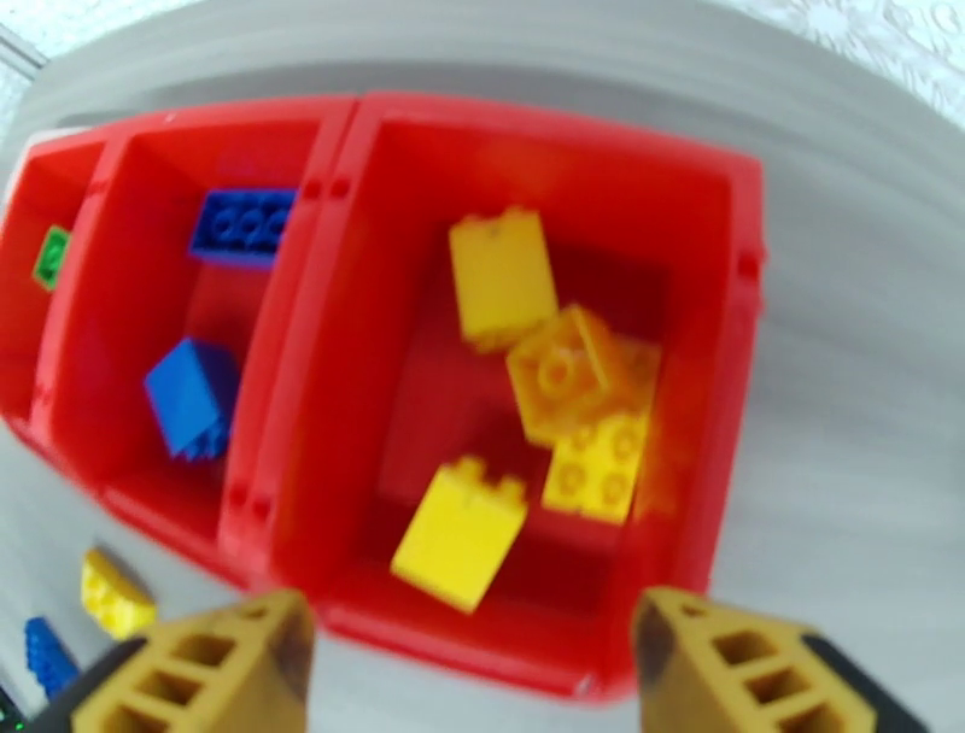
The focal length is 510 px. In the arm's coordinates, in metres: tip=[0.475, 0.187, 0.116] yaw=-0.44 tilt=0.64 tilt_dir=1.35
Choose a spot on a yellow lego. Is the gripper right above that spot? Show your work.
Yellow lego: pixel (467, 522)
Spot straight below the gripper: (528, 534)
Error right in the picture: about -0.017 m
Error up in the picture: about 0.010 m
Picture right, in the arm's axes = (cos(yaw), sin(yaw)) = (cos(-0.44), sin(-0.44)) = (0.905, -0.426)
Picture up, in the arm's axes = (-sin(yaw), cos(yaw)) = (0.426, 0.905)
Move = error right * picture right + error up * picture up = -0.017 * (0.905, -0.426) + 0.010 * (0.426, 0.905) = (-0.011, 0.016) m
Target = tip + move = (0.475, 0.187) + (-0.011, 0.016) = (0.464, 0.203) m
Length of the move = sqrt((-0.011)^2 + 0.016^2) = 0.019 m
Lined up (within 0.02 m)? 0.019 < 0.02, so yes
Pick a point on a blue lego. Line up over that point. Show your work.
Blue lego: pixel (192, 387)
Spot straight below the gripper: (528, 534)
Error right in the picture: about -0.130 m
Error up in the picture: about 0.055 m
Picture right, in the arm's axes = (cos(yaw), sin(yaw)) = (cos(-0.44), sin(-0.44)) = (0.905, -0.426)
Picture up, in the arm's axes = (-sin(yaw), cos(yaw)) = (0.426, 0.905)
Move = error right * picture right + error up * picture up = -0.130 * (0.905, -0.426) + 0.055 * (0.426, 0.905) = (-0.094, 0.105) m
Target = tip + move = (0.475, 0.187) + (-0.094, 0.105) = (0.381, 0.292) m
Length of the move = sqrt((-0.094)^2 + 0.105^2) = 0.141 m
Lined up before the move (within 0.02 m)? 0.141 >= 0.02, so no
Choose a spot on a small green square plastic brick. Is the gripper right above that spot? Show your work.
Small green square plastic brick: pixel (62, 242)
Spot straight below the gripper: (528, 534)
Error right in the picture: about -0.250 m
Error up in the picture: about 0.137 m
Picture right, in the arm's axes = (cos(yaw), sin(yaw)) = (cos(-0.44), sin(-0.44)) = (0.905, -0.426)
Picture up, in the arm's axes = (-sin(yaw), cos(yaw)) = (0.426, 0.905)
Move = error right * picture right + error up * picture up = -0.250 * (0.905, -0.426) + 0.137 * (0.426, 0.905) = (-0.168, 0.230) m
Target = tip + move = (0.475, 0.187) + (-0.168, 0.230) = (0.307, 0.417) m
Length of the move = sqrt((-0.168)^2 + 0.230^2) = 0.285 m
Lined up (within 0.02 m)? 0.285 >= 0.02, so no
